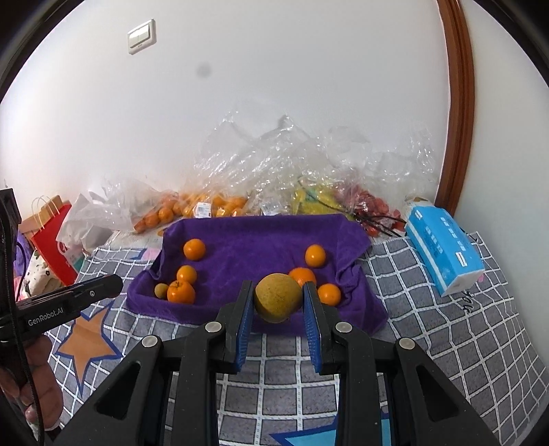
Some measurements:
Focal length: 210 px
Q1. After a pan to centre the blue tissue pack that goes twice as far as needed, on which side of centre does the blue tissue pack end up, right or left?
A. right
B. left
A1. B

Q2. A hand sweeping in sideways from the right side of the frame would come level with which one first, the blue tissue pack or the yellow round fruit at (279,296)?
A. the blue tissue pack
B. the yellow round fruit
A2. A

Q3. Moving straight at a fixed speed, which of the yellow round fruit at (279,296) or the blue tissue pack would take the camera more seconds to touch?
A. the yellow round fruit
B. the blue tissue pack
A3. B

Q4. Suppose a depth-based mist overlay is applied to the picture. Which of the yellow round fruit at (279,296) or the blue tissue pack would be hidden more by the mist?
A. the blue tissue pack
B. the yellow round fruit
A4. A

